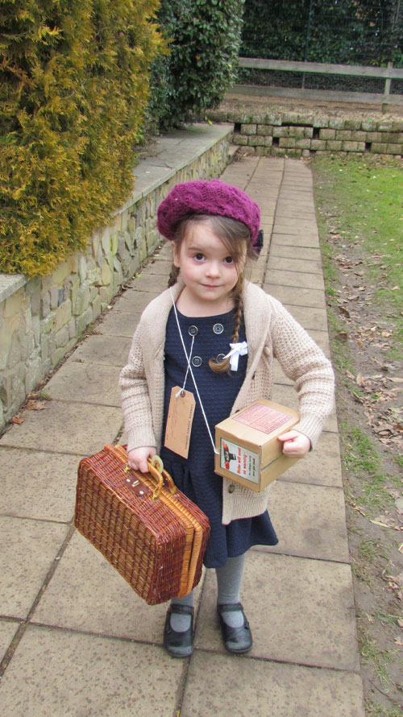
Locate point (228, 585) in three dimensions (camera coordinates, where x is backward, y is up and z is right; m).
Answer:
(-2.02, -0.77, 0.09)

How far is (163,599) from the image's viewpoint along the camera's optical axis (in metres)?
1.63

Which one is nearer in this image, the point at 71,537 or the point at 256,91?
the point at 71,537

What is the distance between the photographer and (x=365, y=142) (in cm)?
1156

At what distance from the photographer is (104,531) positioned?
1698mm

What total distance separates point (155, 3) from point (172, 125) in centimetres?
430

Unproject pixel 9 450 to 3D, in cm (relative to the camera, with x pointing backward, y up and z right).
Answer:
(-295, -46, -95)

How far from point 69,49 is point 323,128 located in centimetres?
921

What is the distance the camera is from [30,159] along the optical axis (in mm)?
3111

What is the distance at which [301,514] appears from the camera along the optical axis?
8.63 feet

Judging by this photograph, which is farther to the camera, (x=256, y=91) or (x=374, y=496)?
(x=256, y=91)

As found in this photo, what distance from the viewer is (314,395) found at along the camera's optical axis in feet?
5.42

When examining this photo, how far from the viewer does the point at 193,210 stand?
1604mm

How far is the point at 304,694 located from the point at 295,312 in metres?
3.23

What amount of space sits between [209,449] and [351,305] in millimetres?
3659

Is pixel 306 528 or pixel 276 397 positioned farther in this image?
pixel 276 397

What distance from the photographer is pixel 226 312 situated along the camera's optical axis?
1729mm

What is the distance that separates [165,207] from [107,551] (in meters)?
0.99

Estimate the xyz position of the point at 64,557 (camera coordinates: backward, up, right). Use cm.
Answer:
(-233, -78, -53)

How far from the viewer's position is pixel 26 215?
317cm

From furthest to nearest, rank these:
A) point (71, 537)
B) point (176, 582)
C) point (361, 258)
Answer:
point (361, 258), point (71, 537), point (176, 582)

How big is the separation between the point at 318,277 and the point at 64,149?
2.90 metres

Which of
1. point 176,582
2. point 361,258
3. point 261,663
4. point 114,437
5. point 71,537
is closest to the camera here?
point 176,582
